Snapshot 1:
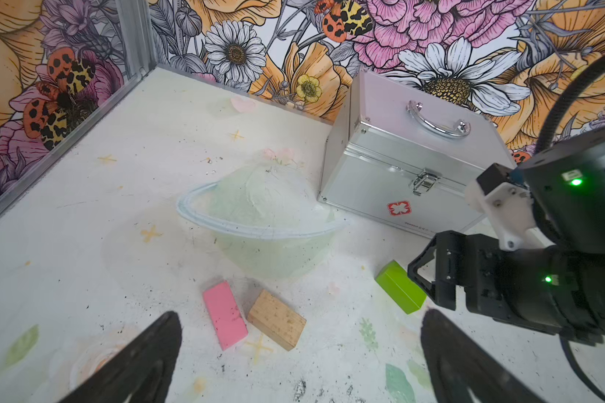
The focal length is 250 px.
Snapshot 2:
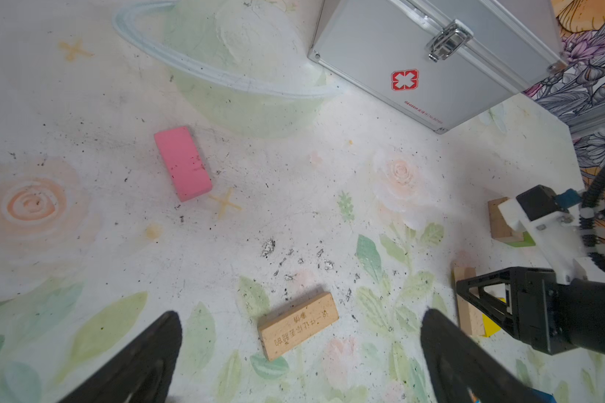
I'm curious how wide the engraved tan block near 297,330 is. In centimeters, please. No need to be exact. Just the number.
3
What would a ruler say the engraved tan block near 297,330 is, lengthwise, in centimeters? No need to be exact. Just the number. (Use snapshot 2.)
7
